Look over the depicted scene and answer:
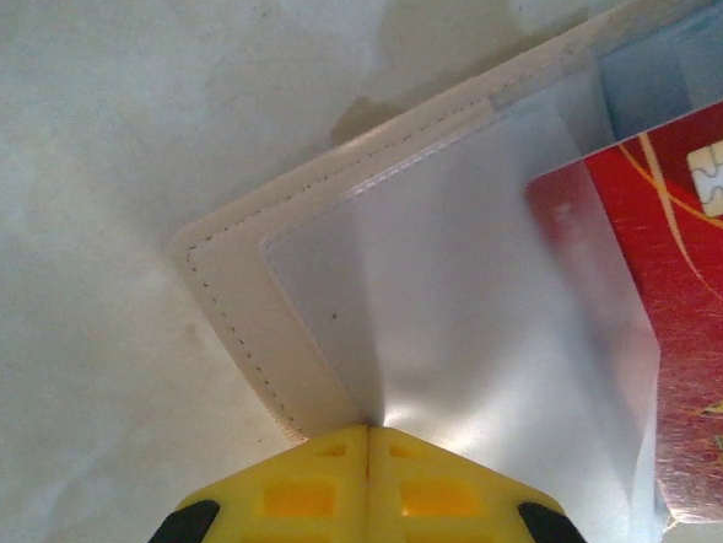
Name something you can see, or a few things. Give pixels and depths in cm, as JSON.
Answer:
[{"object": "red credit card", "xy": [703, 345], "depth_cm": 7.8}, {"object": "card holder", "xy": [243, 308], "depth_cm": 8.6}]

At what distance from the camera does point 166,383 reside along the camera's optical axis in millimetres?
88

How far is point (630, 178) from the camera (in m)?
0.071

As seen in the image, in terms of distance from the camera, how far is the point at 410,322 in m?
0.085

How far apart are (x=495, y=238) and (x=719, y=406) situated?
4.9 centimetres

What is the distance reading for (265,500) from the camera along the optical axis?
0.068m

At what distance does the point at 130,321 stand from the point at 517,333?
0.068m

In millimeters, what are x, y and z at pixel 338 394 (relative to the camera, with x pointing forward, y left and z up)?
(89, 4, -23)

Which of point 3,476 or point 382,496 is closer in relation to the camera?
point 382,496

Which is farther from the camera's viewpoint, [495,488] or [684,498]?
[684,498]

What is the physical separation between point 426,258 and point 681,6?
6.0cm

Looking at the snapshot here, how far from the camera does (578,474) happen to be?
0.095 meters

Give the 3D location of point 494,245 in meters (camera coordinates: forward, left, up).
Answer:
(0.082, -0.023, 0.004)

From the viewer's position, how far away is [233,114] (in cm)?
7.7

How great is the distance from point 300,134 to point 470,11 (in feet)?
0.111

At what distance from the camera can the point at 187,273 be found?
0.083 meters

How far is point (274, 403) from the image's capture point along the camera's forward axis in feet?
0.300

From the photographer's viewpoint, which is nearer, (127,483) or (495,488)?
(495,488)
